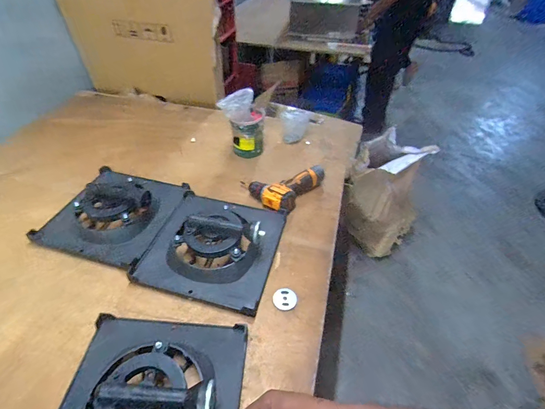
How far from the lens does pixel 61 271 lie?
26.80 inches

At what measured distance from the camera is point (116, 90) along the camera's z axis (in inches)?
52.95

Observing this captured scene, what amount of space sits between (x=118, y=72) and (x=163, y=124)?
1.351 feet

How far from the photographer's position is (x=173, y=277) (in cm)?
66.4

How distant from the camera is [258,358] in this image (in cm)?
56.5

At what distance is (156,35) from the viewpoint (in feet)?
3.857

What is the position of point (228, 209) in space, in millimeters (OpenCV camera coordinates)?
(-111, 12, 766)

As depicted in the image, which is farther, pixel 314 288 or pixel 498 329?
pixel 498 329

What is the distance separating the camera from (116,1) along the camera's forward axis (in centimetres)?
118.3

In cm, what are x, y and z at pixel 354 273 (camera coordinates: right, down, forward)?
(45.2, 38.6, 170.9)

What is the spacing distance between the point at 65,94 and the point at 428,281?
80.72 inches

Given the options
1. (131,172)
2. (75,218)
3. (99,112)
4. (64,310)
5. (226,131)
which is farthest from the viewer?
(99,112)

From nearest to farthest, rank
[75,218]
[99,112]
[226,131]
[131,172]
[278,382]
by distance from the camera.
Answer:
[278,382]
[75,218]
[131,172]
[226,131]
[99,112]

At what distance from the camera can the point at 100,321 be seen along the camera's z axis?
58.0cm

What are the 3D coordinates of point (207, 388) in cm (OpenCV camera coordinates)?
(-9.5, 26.6, 43.7)

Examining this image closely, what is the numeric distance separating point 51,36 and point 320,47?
4.840ft

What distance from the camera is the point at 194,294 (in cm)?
64.7

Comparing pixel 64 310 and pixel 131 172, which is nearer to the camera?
pixel 64 310

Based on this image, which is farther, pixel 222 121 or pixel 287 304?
pixel 222 121

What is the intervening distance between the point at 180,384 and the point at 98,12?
1.375 metres

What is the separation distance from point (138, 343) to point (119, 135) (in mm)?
828

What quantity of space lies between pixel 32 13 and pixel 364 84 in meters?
2.147

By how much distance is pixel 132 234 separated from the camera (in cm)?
74.4
